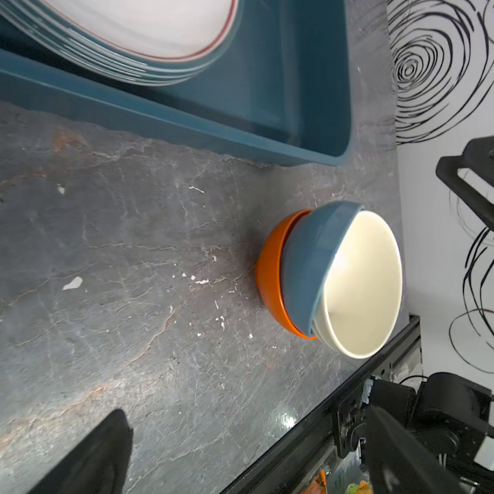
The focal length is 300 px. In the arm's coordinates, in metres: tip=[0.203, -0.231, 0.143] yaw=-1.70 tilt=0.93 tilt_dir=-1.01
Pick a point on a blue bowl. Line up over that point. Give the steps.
Blue bowl: at (318, 233)
Where the gripper would land: (90, 349)
Error right in the image ~ 0.129 m
Error up in the image ~ 0.072 m
Image right, in the arm's axes = (cos(yaw), sin(yaw)) = (cos(-1.70), sin(-1.70)) = (-0.129, -0.992)
Image up, in the arm's axes = (-sin(yaw), cos(yaw)) = (0.992, -0.129)
Move = error right * image right + error up * image up = 0.129 * (-0.129, -0.992) + 0.072 * (0.992, -0.129) = (0.055, -0.137) m
Target = tip + move = (0.203, -0.231) + (0.055, -0.137) = (0.258, -0.368) m
Length of the move = sqrt(0.055**2 + (-0.137)**2) = 0.148 m
Already lined up (within 0.02 m)? 0.148 >= 0.02, so no
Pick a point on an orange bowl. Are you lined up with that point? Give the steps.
Orange bowl: at (268, 268)
Where the gripper would land: (90, 349)
Error right in the image ~ 0.127 m
Error up in the image ~ 0.048 m
Image right, in the arm's axes = (cos(yaw), sin(yaw)) = (cos(-1.70), sin(-1.70)) = (-0.129, -0.992)
Image up, in the arm's axes = (-sin(yaw), cos(yaw)) = (0.992, -0.129)
Move = error right * image right + error up * image up = 0.127 * (-0.129, -0.992) + 0.048 * (0.992, -0.129) = (0.031, -0.132) m
Target = tip + move = (0.203, -0.231) + (0.031, -0.132) = (0.234, -0.363) m
Length of the move = sqrt(0.031**2 + (-0.132)**2) = 0.136 m
Lined up (within 0.02 m)? 0.136 >= 0.02, so no
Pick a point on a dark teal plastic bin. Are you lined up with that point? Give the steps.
Dark teal plastic bin: at (265, 108)
Where the gripper would land: (90, 349)
Error right in the image ~ 0.164 m
Error up in the image ~ 0.209 m
Image right, in the arm's axes = (cos(yaw), sin(yaw)) = (cos(-1.70), sin(-1.70)) = (-0.129, -0.992)
Image up, in the arm's axes = (-sin(yaw), cos(yaw)) = (0.992, -0.129)
Move = error right * image right + error up * image up = 0.164 * (-0.129, -0.992) + 0.209 * (0.992, -0.129) = (0.186, -0.190) m
Target = tip + move = (0.203, -0.231) + (0.186, -0.190) = (0.389, -0.421) m
Length of the move = sqrt(0.186**2 + (-0.190)**2) = 0.266 m
Lined up (within 0.02 m)? 0.266 >= 0.02, so no
